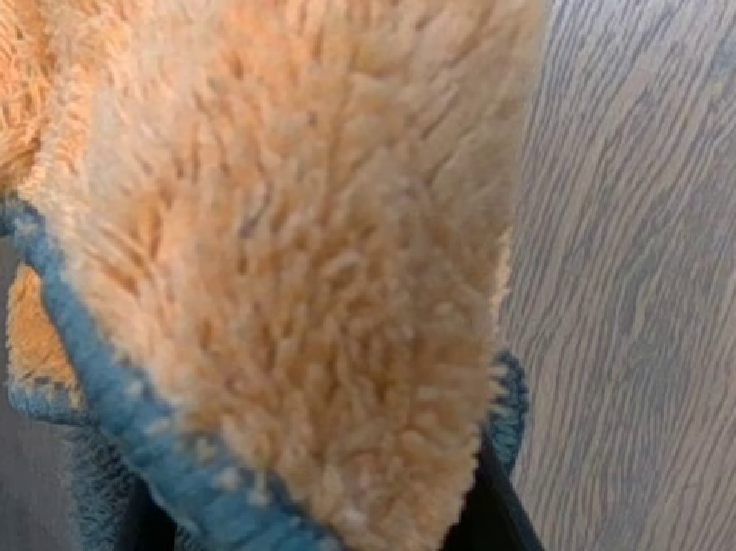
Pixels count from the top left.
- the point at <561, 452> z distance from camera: 48 centimeters
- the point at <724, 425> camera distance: 48 centimeters
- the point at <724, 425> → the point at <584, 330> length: 9 centimeters
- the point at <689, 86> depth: 41 centimeters
